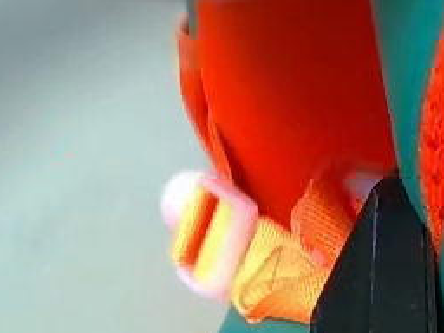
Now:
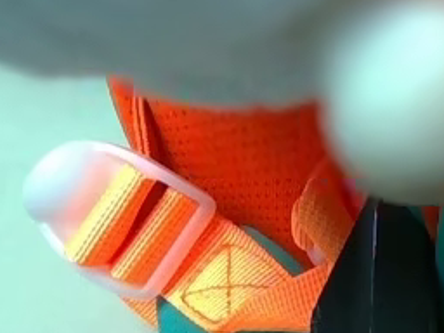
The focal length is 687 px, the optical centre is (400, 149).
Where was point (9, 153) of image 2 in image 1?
[131, 172]
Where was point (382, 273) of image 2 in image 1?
on the gripper
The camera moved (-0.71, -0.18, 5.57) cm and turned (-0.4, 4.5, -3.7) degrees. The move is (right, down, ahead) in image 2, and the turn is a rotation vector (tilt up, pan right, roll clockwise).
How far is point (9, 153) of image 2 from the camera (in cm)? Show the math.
In image 1: (131, 172)
Lens distortion: small
Without the rotation = (131, 172) rotated by (0.4, -4.5, 3.7) degrees = (66, 148)
Parallax in x = 66 - 9 = 57 px
Pixels from centre = 66 - 400 = -334 px
Depth = (focal length · move right - pixels from centre · move ahead) / parallax = (687 · (-0.71) - (-334) · 5.57) / 57 = (-487.77 - (-1860.38)) / 57 = 1372.61 / 57 = 24.1 cm
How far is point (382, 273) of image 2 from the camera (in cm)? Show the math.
In image 1: it moves with the camera, so can't triangulate
Depth ≈ 9.1 cm
